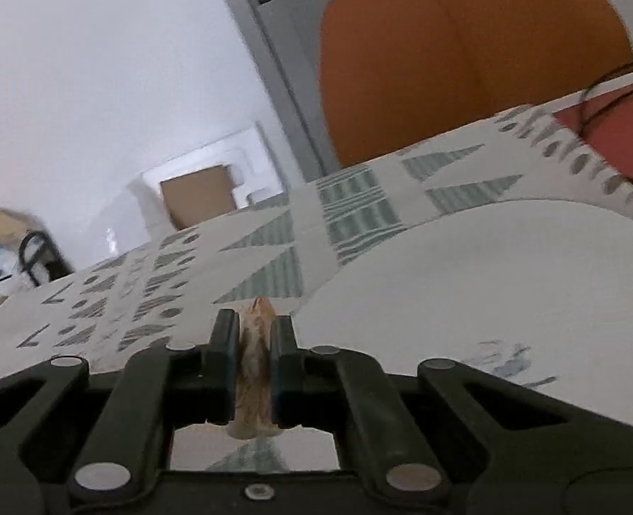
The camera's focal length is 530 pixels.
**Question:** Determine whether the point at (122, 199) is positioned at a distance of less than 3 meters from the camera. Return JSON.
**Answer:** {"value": true}

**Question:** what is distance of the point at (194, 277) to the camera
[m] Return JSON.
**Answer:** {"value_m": 0.458}

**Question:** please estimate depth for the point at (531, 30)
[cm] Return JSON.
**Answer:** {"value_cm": 68.5}

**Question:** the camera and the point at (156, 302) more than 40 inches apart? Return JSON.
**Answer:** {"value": false}

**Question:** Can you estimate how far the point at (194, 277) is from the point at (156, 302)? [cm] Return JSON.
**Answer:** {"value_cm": 4.1}

